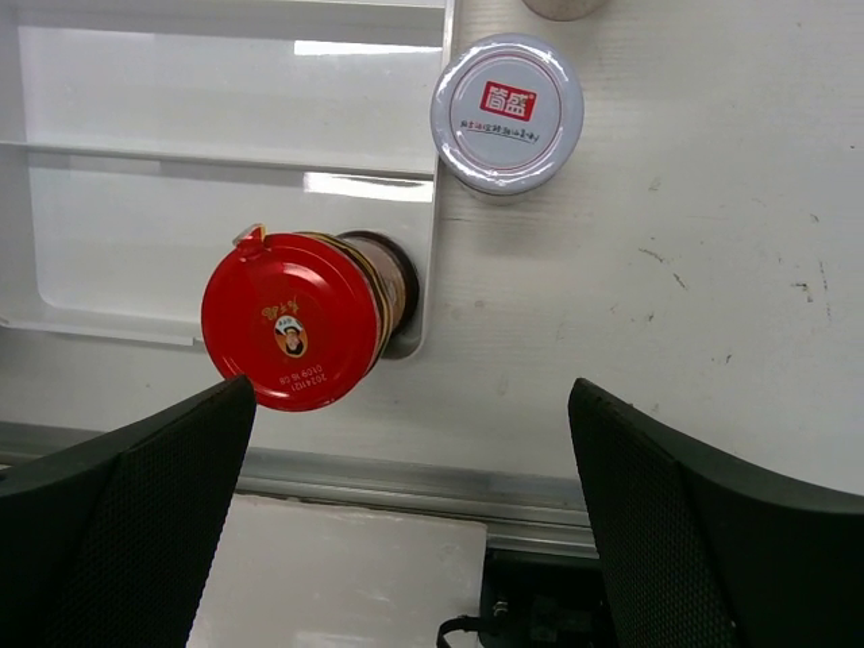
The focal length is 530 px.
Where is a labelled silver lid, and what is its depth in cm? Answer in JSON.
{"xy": [508, 108], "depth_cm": 20.8}
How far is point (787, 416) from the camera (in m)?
0.310
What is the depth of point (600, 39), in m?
0.285
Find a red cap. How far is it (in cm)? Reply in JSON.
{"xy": [289, 316], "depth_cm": 18.3}
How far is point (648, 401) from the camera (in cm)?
31.8
